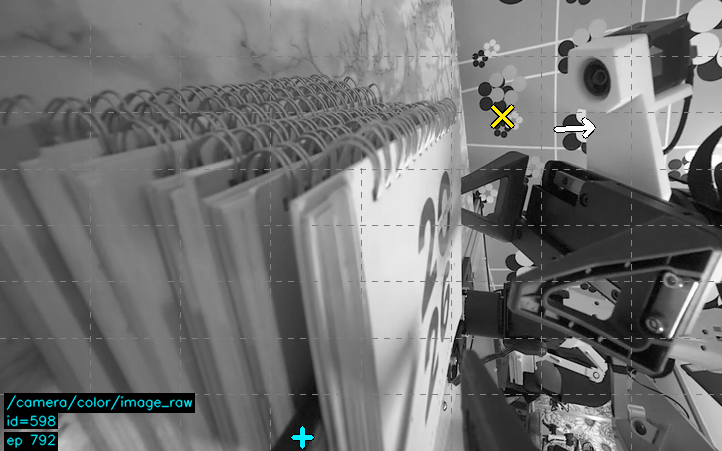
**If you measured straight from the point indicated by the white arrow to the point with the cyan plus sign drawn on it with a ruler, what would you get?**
8.2 inches

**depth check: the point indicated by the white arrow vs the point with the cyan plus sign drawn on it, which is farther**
the point indicated by the white arrow

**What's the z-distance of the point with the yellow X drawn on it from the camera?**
24.8 inches

